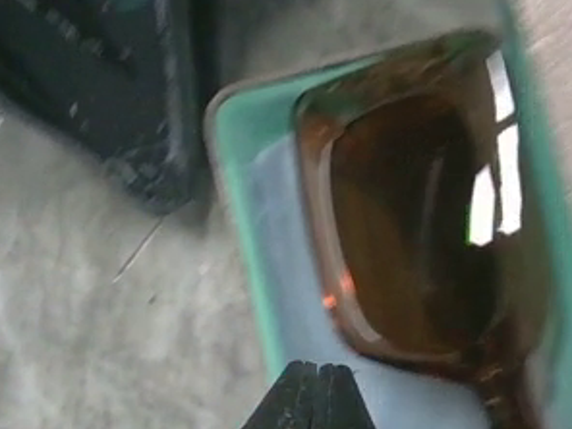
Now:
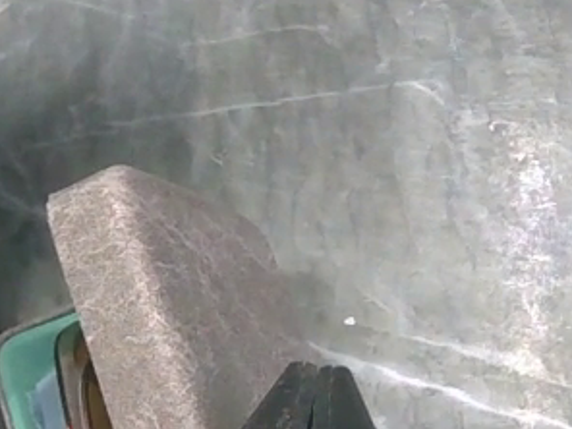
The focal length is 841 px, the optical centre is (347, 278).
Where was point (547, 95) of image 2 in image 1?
out of view
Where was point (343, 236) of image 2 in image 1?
out of view
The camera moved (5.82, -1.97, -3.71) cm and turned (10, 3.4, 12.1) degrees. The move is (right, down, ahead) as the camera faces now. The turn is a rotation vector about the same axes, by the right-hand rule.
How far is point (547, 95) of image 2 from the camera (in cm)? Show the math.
Same point in image 1: out of view, so can't triangulate
Depth ≈ 23.1 cm
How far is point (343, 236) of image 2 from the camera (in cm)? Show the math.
Same point in image 1: out of view, so can't triangulate
Depth ≈ 23.1 cm
